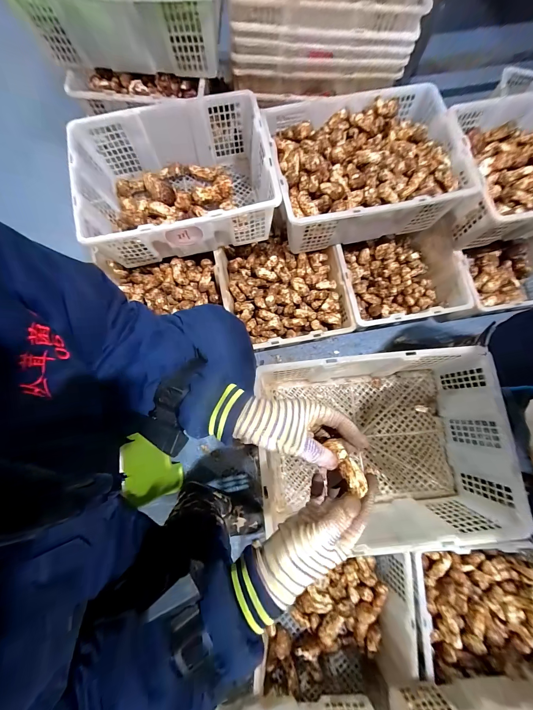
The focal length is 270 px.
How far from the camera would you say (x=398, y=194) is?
2.195ft

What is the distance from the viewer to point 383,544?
49.1 cm

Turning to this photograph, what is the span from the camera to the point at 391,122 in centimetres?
75.5

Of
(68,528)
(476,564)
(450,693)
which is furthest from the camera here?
(476,564)

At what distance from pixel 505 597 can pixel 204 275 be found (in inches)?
45.92

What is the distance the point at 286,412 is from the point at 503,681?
0.872m

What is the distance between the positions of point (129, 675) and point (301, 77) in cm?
122.8

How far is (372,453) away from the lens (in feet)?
2.231

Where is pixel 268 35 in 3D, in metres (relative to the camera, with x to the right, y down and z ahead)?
(0.006, -0.804, 0.675)

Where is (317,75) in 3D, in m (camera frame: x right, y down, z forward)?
(0.145, -0.791, 0.759)

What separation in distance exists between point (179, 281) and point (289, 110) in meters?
0.553

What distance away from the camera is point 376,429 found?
0.683 meters

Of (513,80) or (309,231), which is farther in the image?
(513,80)

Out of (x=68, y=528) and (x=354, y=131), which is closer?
(x=68, y=528)

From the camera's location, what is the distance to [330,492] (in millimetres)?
357

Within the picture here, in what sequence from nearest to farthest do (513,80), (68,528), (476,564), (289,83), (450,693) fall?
1. (68,528)
2. (450,693)
3. (476,564)
4. (289,83)
5. (513,80)

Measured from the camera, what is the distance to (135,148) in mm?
755

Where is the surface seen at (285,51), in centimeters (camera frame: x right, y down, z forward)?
(5.1, -80.1, 70.8)

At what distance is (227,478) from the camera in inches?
32.62

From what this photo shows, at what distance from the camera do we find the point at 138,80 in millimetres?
684

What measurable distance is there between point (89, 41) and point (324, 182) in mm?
631

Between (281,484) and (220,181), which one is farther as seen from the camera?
(220,181)

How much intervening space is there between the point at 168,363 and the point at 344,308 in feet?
2.015
